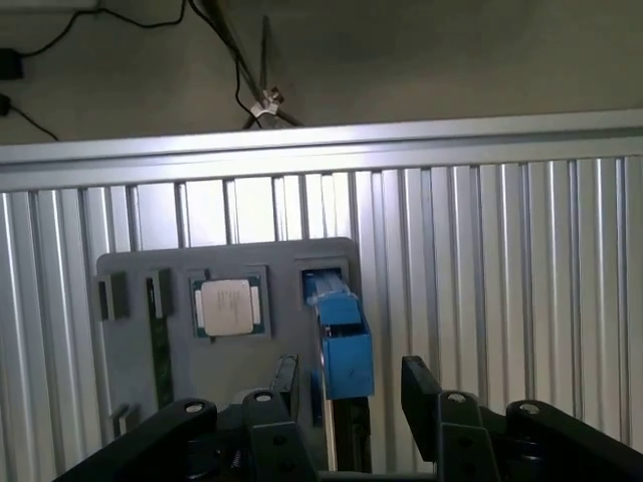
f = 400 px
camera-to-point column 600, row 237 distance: 32 centimetres
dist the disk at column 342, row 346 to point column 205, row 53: 118 centimetres
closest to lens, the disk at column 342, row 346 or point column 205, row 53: The disk at column 342, row 346
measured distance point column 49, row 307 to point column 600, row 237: 45 centimetres
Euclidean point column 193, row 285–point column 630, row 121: 37 centimetres
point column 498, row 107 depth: 113 centimetres
